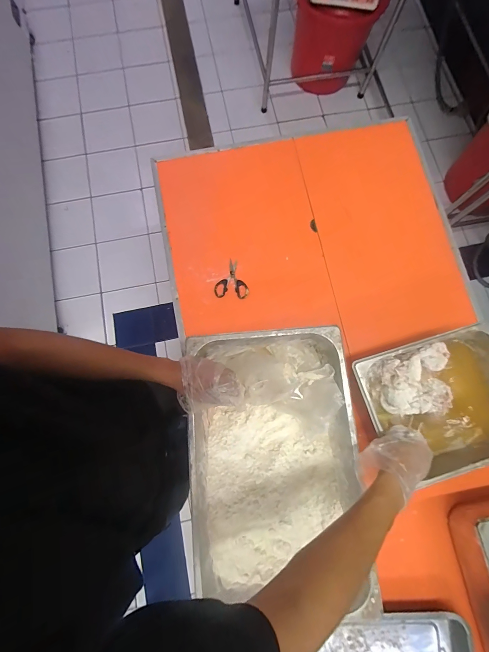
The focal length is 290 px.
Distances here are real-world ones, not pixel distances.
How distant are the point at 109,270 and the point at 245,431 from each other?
171.3cm

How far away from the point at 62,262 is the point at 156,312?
795 mm

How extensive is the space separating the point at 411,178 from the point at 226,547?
3.487ft

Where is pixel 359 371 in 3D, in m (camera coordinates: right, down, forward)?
(0.236, 0.094, 0.604)

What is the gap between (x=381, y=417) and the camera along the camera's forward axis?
670mm

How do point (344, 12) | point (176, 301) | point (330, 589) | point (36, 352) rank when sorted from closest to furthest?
point (330, 589)
point (36, 352)
point (176, 301)
point (344, 12)

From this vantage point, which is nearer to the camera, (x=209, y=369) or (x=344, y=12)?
(x=209, y=369)

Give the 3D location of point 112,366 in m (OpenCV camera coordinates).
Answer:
(-0.218, 0.066, 0.486)

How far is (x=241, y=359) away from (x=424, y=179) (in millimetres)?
741

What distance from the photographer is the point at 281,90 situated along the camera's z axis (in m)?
1.948

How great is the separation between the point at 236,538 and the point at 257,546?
5.2cm

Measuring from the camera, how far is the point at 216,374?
1.812 ft

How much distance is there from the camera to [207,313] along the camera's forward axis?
821mm

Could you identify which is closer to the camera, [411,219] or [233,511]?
[233,511]

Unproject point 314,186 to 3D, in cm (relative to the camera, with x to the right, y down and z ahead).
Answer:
(20.4, -40.6, 85.6)

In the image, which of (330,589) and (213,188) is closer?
(330,589)

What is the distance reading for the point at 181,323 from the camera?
825 millimetres

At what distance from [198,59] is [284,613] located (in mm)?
2764

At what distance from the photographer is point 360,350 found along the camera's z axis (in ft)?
2.522

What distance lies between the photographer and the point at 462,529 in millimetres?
668

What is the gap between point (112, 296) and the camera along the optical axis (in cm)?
172.1

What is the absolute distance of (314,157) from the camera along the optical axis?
0.859 meters

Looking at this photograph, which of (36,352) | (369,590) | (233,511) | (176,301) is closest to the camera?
(36,352)
